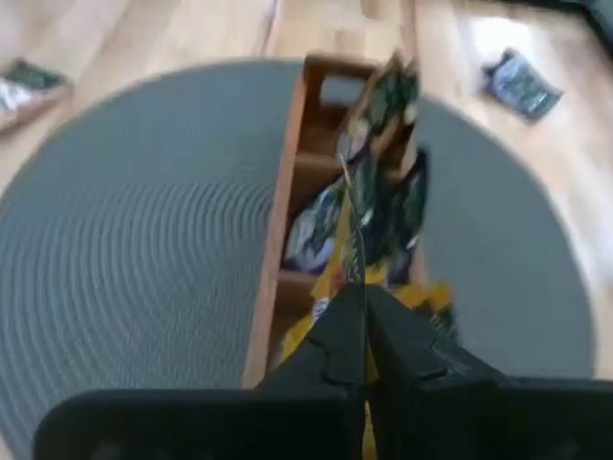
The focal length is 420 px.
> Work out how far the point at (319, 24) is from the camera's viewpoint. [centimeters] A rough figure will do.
43 cm.
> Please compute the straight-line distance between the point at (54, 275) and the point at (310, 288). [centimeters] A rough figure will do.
14 cm.
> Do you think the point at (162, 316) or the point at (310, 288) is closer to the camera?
The point at (310, 288).
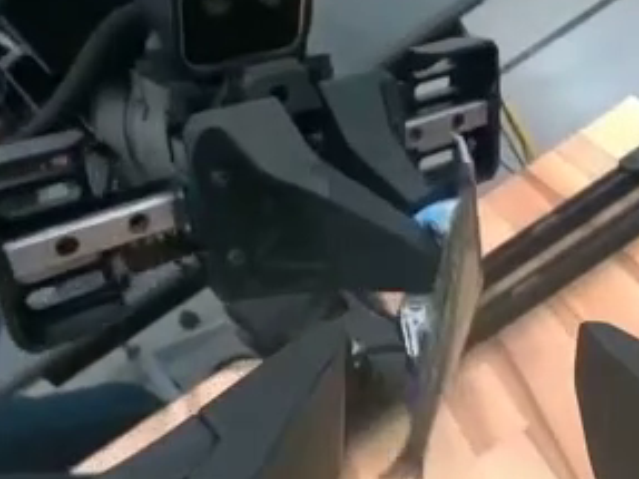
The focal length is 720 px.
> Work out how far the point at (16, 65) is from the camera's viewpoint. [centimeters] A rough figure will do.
28 cm.
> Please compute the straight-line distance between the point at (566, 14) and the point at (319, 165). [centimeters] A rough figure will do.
294 cm.
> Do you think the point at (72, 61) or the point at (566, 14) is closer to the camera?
The point at (72, 61).
